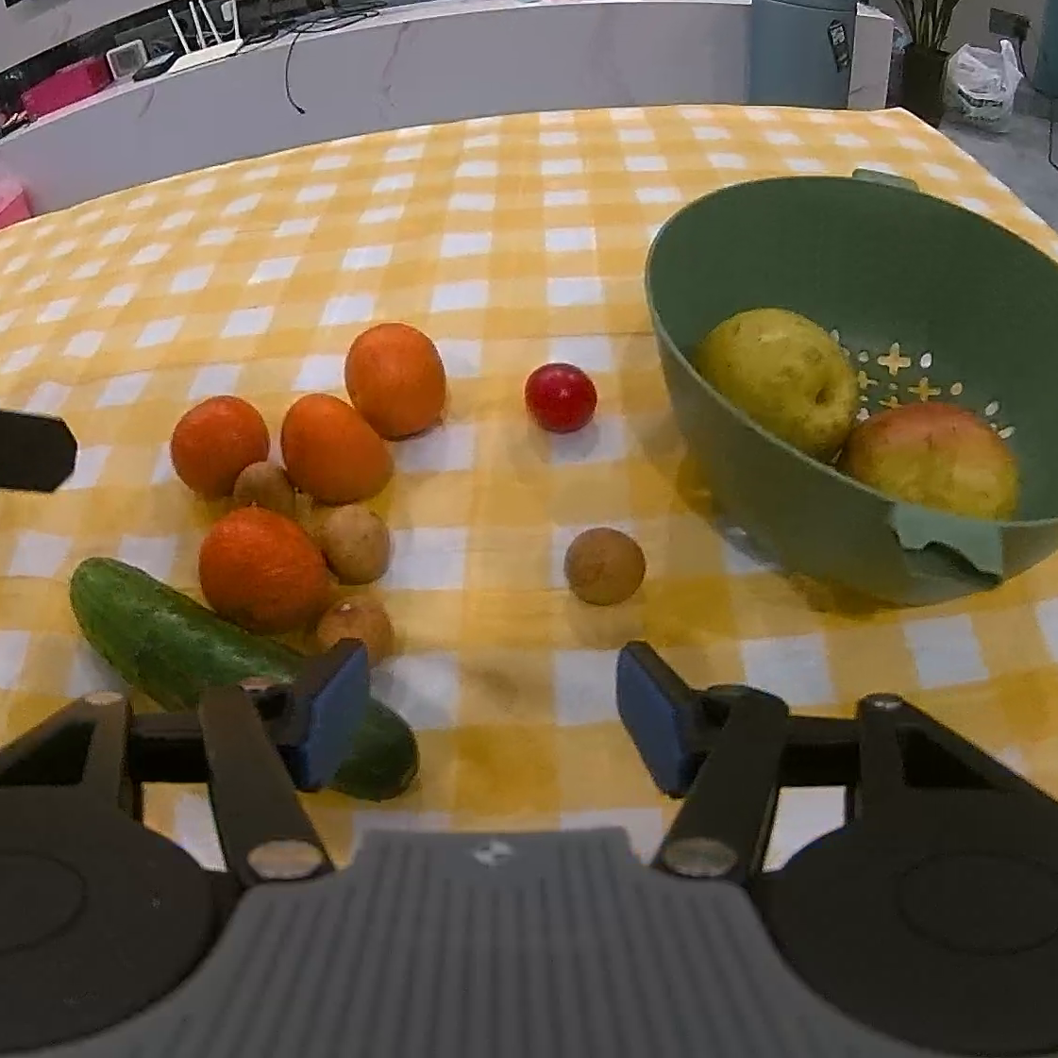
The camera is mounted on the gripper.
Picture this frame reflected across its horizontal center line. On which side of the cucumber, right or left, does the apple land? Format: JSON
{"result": "right"}
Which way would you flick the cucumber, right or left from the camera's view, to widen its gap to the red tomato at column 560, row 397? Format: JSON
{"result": "left"}
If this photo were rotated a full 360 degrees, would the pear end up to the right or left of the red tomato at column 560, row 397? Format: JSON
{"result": "right"}
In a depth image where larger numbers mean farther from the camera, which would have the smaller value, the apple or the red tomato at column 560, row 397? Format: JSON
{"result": "the apple"}
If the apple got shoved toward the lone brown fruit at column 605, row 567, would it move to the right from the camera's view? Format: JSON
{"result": "no"}
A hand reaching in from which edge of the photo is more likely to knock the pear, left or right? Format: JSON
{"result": "right"}
